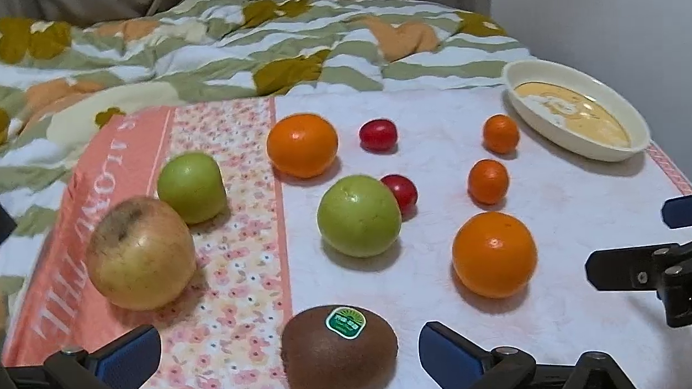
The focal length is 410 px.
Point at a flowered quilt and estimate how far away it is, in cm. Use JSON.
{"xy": [38, 87], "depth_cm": 80.6}
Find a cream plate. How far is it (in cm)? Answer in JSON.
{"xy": [529, 69], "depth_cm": 43.7}
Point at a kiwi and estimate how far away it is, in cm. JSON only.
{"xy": [336, 351], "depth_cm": 19.6}
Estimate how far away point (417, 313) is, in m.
0.250
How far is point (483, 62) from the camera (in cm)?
86.9
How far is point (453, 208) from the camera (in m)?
0.310
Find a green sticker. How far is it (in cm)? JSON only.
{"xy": [346, 321], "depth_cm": 20.5}
